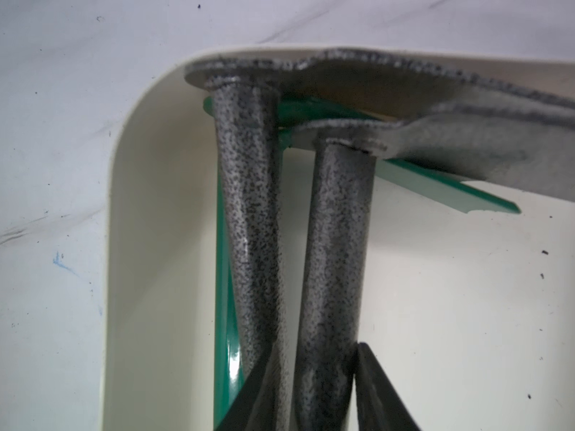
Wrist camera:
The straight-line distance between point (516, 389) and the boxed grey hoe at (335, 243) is 17.2 cm.
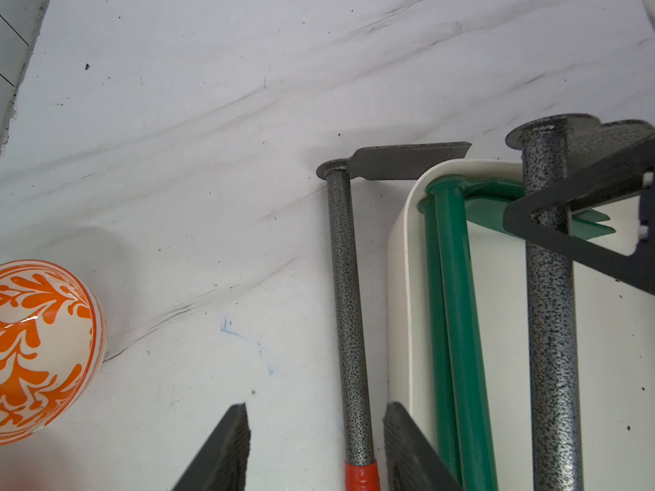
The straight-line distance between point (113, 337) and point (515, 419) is 34.6 cm.
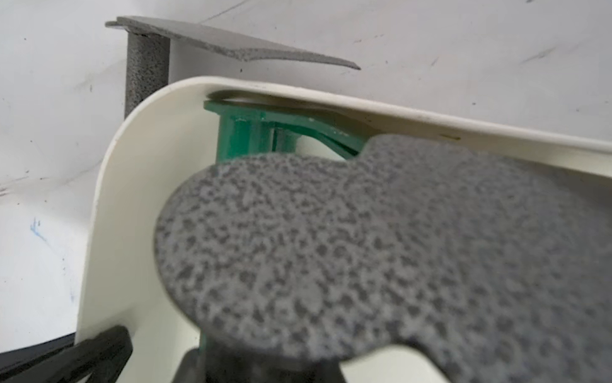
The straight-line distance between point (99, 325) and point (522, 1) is 22.0 cm.
